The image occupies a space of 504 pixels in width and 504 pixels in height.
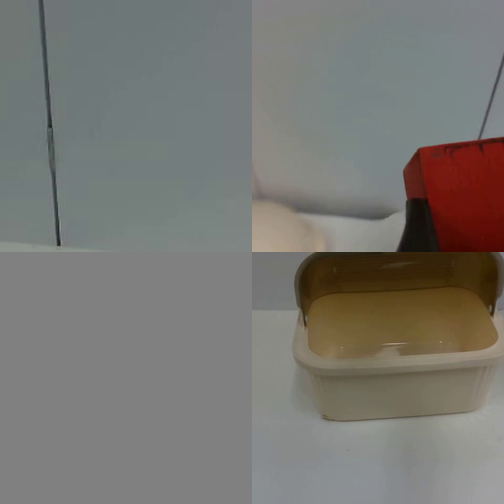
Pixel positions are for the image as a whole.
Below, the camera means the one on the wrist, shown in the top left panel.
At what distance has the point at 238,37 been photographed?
1.715 ft

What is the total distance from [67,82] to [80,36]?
0.043 metres

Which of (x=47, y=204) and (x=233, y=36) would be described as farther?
(x=47, y=204)

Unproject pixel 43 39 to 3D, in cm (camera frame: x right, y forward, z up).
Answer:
(-5.8, 53.7, 6.1)

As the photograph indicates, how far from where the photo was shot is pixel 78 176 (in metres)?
0.633

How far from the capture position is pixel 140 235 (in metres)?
0.677

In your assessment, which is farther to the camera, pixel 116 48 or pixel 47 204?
pixel 47 204

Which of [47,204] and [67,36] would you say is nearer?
[67,36]

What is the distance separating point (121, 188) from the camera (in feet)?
2.089

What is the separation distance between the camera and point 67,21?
526 mm

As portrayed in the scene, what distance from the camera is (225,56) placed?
0.534 m

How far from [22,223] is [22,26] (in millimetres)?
218

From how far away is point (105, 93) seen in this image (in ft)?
1.862

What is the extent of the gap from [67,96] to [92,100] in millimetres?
19

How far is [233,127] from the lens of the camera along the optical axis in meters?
0.578

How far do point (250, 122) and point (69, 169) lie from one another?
0.153 m

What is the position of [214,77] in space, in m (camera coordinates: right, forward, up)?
(0.062, 0.548, 0.034)

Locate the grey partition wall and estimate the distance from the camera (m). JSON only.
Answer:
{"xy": [229, 68], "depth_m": 0.542}
